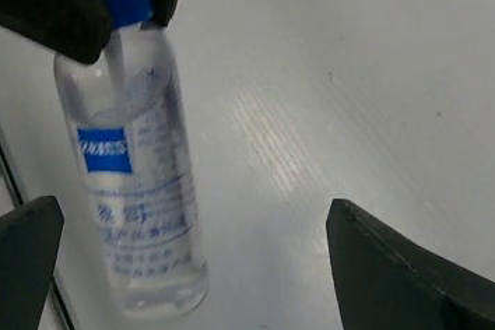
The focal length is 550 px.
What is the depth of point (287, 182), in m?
0.370
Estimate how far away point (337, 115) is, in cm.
37.9
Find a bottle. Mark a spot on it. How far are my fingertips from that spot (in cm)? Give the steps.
Where the fingertips would meet: pixel (190, 210), depth ≈ 14.9 cm
Bottle: pixel (120, 101), depth ≈ 13.5 cm
Forward = object depth − fingertip depth = 13.5 − 14.9 = -1.4 cm
Right of the fingertips ≈ -1.7 cm
Down from the fingertips ≈ -2.9 cm
Distance = √(forward² + right² + down²) = √((-1.4)² + (-1.7)² + (-2.9)²) = 3.6 cm
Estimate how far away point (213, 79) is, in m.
0.415
